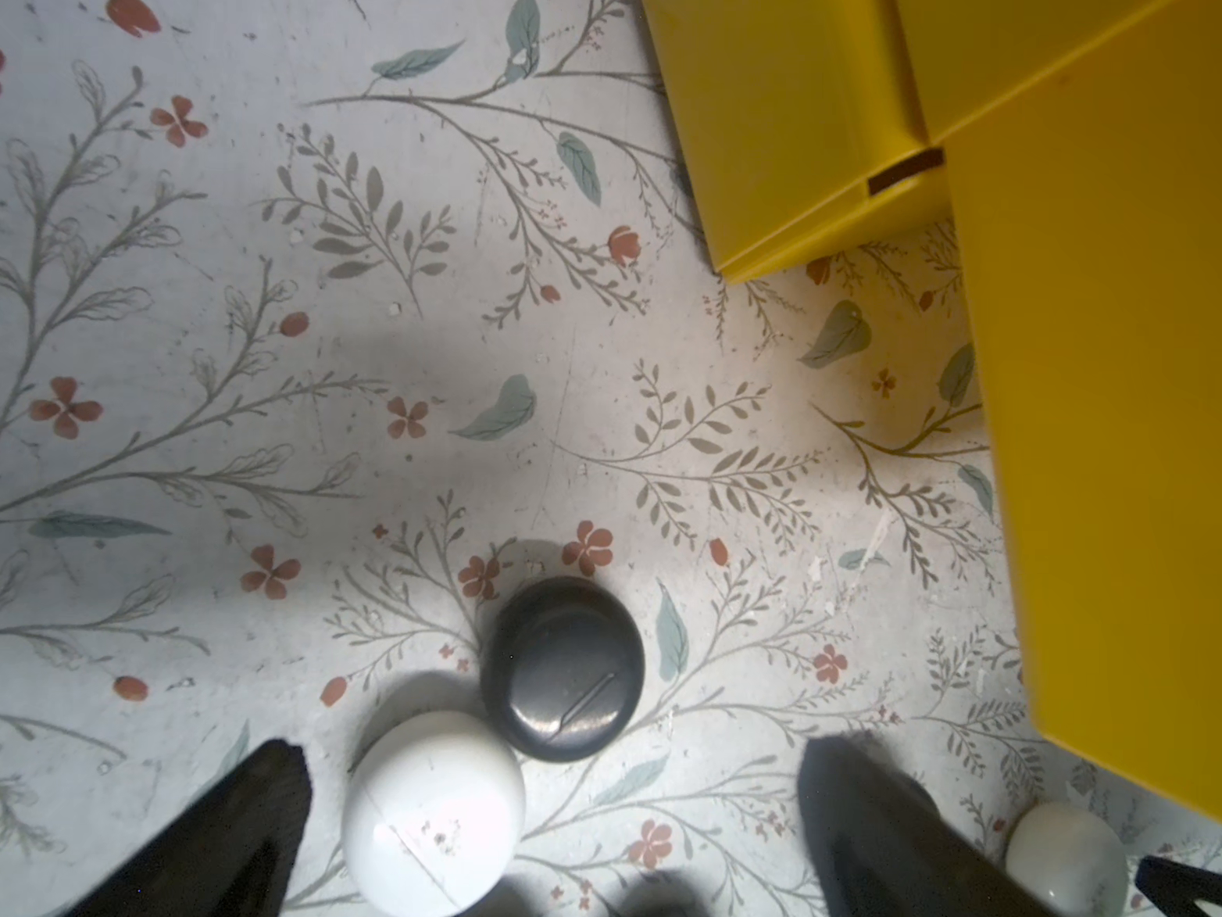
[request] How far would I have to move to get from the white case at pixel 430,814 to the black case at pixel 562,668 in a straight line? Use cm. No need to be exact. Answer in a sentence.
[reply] distance from the white case at pixel 430,814 to the black case at pixel 562,668 is roughly 5 cm
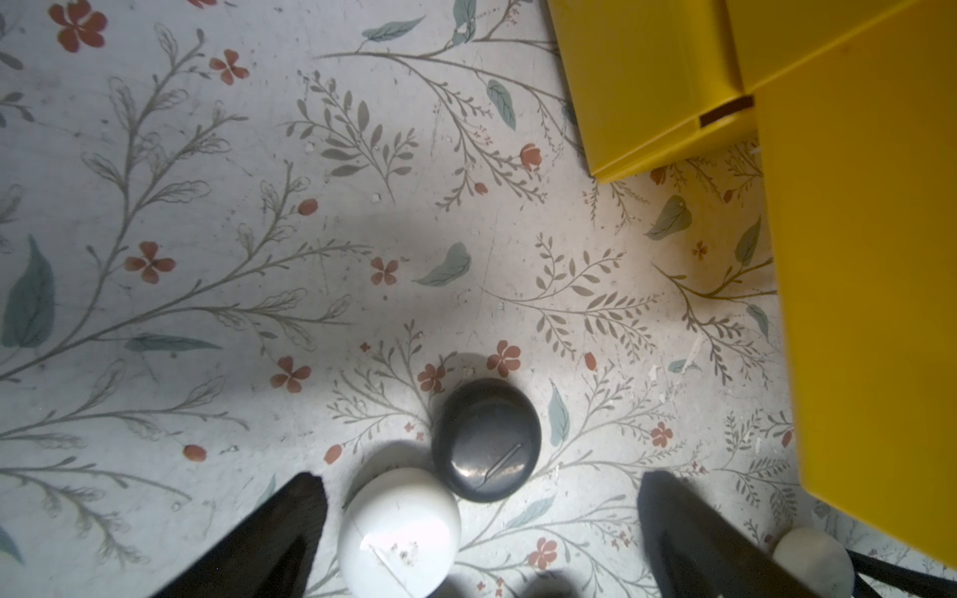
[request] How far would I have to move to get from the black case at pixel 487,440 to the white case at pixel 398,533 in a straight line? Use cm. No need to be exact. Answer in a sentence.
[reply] distance from the black case at pixel 487,440 to the white case at pixel 398,533 is roughly 5 cm
